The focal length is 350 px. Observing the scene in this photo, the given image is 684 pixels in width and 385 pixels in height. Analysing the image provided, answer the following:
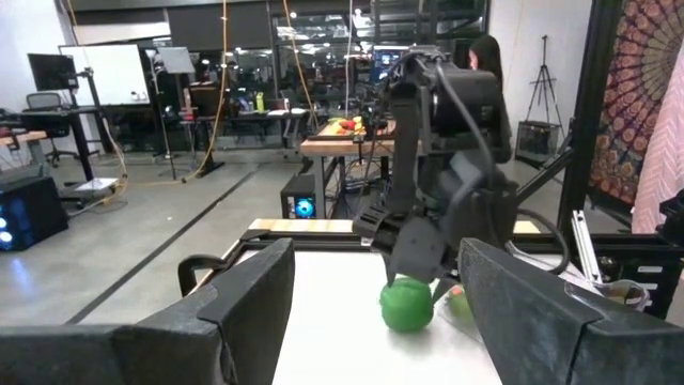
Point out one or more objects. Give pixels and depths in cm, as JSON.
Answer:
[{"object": "pepper", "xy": [407, 305], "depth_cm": 51.4}]

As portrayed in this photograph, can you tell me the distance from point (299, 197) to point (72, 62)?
274.4cm

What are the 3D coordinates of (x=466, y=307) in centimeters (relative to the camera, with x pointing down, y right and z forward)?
(18.8, 20.4, 58.2)

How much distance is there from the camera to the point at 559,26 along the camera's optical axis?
14.689 feet

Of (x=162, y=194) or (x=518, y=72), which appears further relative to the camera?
(x=518, y=72)

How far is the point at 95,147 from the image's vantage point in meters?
4.582

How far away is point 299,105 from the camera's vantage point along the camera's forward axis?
3955 mm

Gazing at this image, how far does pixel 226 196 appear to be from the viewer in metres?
3.548

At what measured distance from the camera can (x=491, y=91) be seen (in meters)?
0.335

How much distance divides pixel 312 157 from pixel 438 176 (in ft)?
5.767

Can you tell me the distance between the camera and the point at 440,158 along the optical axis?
1.146 ft

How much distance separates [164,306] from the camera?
6.195 ft

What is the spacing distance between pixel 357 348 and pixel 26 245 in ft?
10.400

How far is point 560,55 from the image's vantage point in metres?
4.571

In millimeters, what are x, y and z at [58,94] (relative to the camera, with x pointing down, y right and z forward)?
(-949, -2698, 3212)

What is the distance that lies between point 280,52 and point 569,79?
385.0 cm

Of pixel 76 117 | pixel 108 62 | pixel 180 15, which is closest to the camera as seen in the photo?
pixel 76 117

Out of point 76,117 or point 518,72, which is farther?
point 518,72
